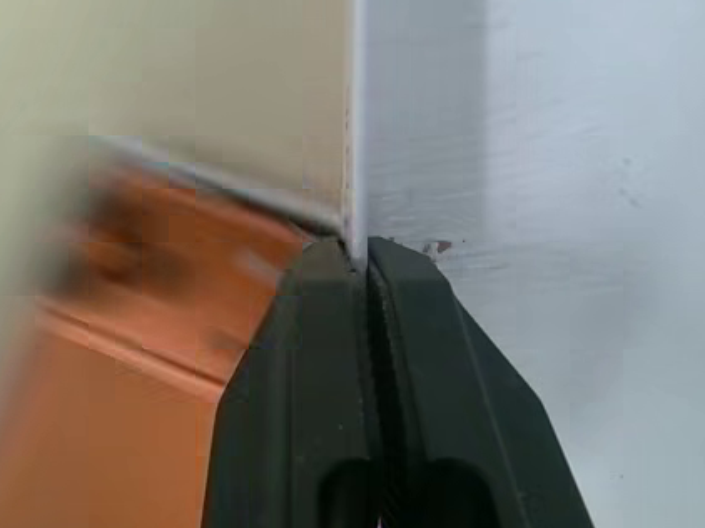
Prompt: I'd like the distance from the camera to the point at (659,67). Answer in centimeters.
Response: 11.9 cm

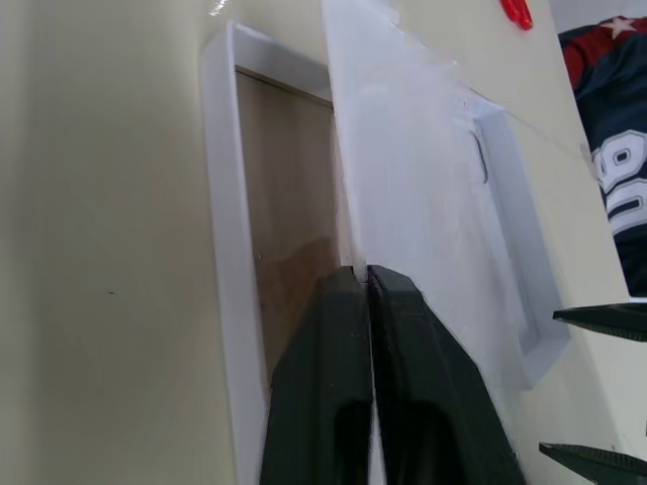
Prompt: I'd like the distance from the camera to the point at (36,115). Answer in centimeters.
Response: 11.0 cm

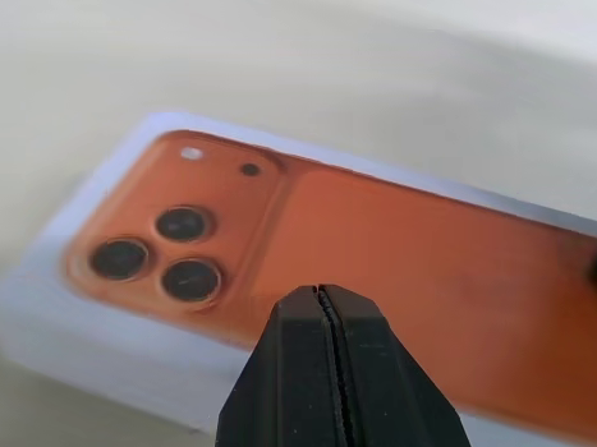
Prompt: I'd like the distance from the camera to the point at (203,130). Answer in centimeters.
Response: 15.5 cm

